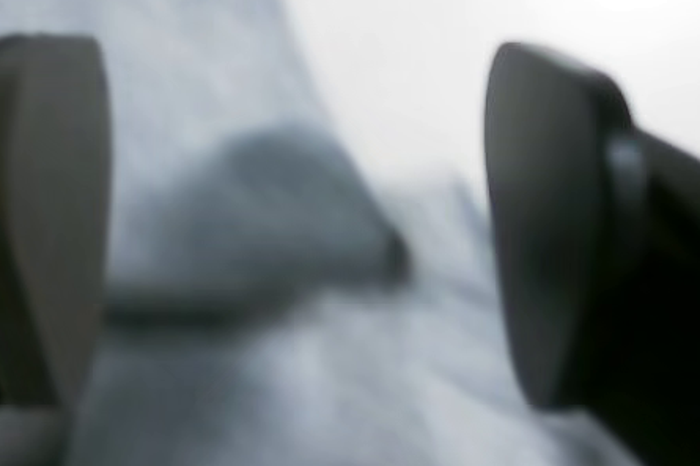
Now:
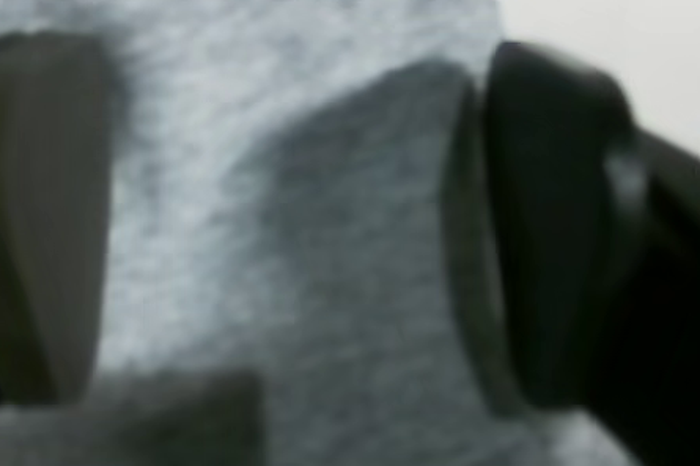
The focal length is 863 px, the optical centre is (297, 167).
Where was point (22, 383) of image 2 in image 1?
on the gripper
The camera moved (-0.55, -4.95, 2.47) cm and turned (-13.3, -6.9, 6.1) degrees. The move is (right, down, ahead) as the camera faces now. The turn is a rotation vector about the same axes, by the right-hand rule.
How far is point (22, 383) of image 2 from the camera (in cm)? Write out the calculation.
In image 1: it moves with the camera, so can't triangulate
Depth ≈ 8.8 cm
